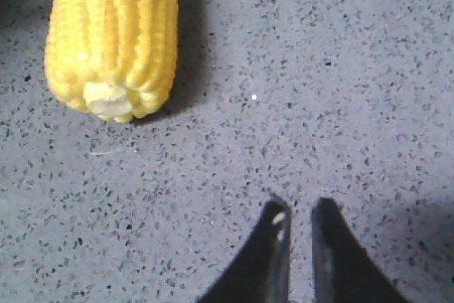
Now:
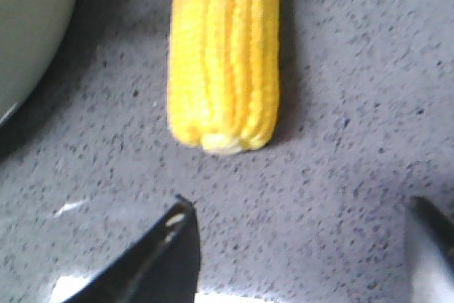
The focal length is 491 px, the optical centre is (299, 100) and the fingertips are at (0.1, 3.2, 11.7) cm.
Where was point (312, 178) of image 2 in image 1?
[216, 142]
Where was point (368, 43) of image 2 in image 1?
[275, 5]
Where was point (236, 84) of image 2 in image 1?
[119, 24]
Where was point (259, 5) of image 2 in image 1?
out of view
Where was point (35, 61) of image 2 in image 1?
out of view
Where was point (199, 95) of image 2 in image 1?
[77, 37]
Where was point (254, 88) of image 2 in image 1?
[141, 31]
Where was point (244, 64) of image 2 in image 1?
[129, 7]
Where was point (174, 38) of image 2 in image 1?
out of view
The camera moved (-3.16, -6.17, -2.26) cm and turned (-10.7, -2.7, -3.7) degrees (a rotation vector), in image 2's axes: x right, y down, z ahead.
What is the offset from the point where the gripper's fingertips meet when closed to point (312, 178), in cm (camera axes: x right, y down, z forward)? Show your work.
Match in image 1: (216, 142)
Lens distortion: small
Corrected for the turn = (216, 142) rotated by (10.7, 2.7, 3.7) degrees = (240, 45)
Parallax in y = 45 - 178 = -133 px
Pixels from centre = 45 - 100 = -55 px
Depth = (focal length * move down - pixels from centre * move ahead) / parallax = (491 * (-6.17) - (-55) * (-2.26)) / (-133) = (-3029.47 - 124.3) / (-133) = -3153.77 / (-133) = 23.7 cm
Right of the camera = (x - centre x) * depth / focal length = (312 - 299) * 23.7 / 491 = 0.6 cm
Down from the camera = (y - centre y) * depth / focal length = (178 - 100) * 23.7 / 491 = 3.8 cm
Offset = (right, down, depth) - fingertips = (0.6, 3.8, 23.7) - (0.1, 3.2, 11.7) = (0.5, 0.6, 12.0) cm
If I closed now, would that point be between the fingertips? no
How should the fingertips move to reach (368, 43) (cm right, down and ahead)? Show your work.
Match in image 1: (275, 5)
Lens distortion: small
Corrected for the turn = (275, 5) rotated by (10.7, 2.7, 3.7) degrees = (307, -95)
Parallax in y = -95 - 43 = -138 px
Pixels from centre = -95 - 100 = -195 px
Depth = (focal length * move down - pixels from centre * move ahead) / parallax = (491 * (-6.17) - (-195) * (-2.26)) / (-138) = (-3029.47 - 440.7) / (-138) = -3470.17 / (-138) = 25.1 cm
Right of the camera = (x - centre x) * depth / focal length = (368 - 299) * 25.1 / 491 = 3.5 cm
Down from the camera = (y - centre y) * depth / focal length = (43 - 100) * 25.1 / 491 = -2.9 cm
Offset = (right, down, depth) - fingertips = (3.5, -2.9, 25.1) - (0.1, 3.2, 11.7) = (3.4, -6.1, 13.4) cm
If I closed now, would that point be between the fingertips? no
